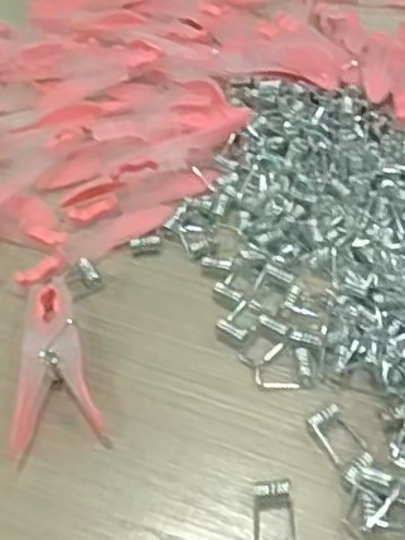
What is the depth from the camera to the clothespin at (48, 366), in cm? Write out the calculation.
Edge pixels: (61, 277), (106, 446)
Actual size across the view ≈ 7.0 cm
Size in the image = √((106 - 61)² + (446 - 277)²) = 175 px
Focal length ≈ 780 px
Distance = focal length · actual size / size in the image = 780 · 7.0 / 175 = 31.2 cm
